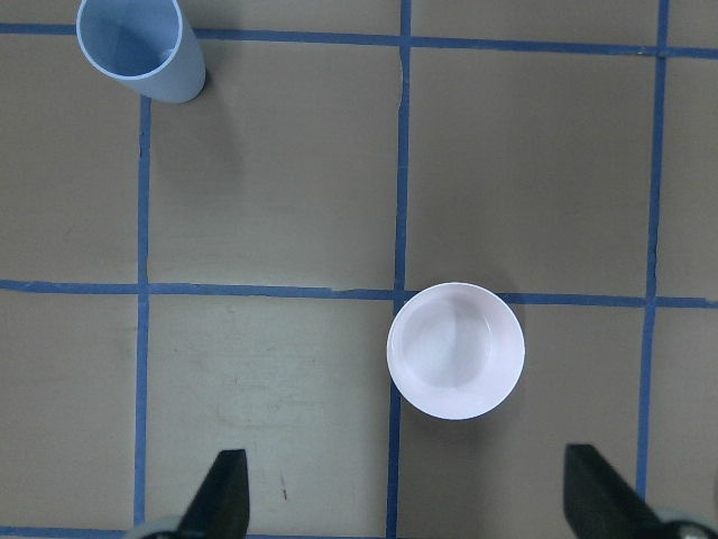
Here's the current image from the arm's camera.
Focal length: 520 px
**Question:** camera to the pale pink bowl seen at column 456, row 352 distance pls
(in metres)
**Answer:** 0.495 metres

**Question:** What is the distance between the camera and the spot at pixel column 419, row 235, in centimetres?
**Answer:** 49.2 centimetres

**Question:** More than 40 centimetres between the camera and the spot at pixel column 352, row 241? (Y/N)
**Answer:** Y

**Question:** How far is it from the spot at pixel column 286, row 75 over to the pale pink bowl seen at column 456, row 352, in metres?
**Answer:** 0.304 metres

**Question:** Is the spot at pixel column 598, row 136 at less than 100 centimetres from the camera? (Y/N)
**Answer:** Y

